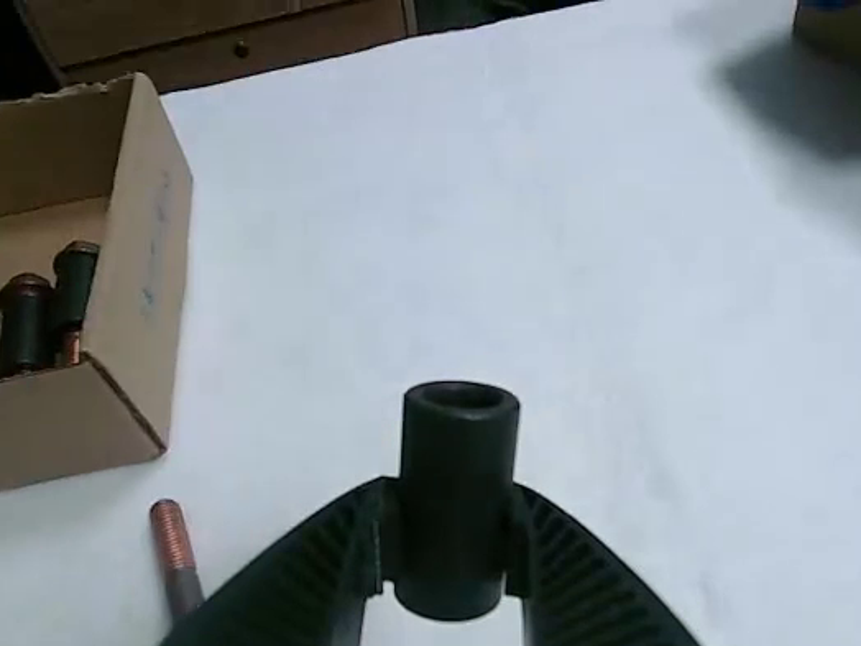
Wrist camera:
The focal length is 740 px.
[request] How much is the width of the sleeve (centimeters)? Digits only.
[reply] 2.4
[request] How long is the sleeve please (centimeters)? Digits only.
[reply] 4.3
